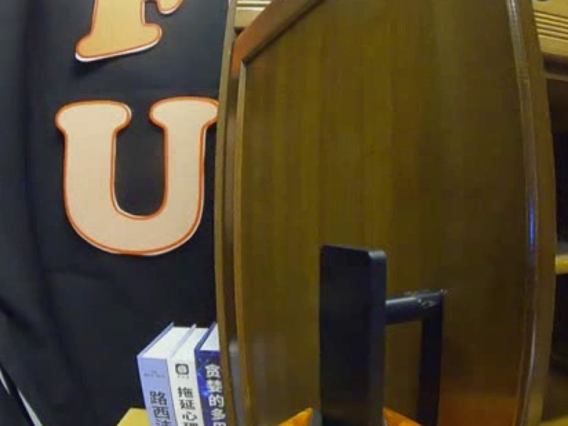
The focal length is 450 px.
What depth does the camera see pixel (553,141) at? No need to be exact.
From where the picture was taken, pixel (553,141) is about 0.70 m away.

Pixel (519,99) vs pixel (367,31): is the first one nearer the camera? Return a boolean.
True

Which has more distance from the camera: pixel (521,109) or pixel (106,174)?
Between pixel (106,174) and pixel (521,109), the greater distance from the camera belongs to pixel (106,174).

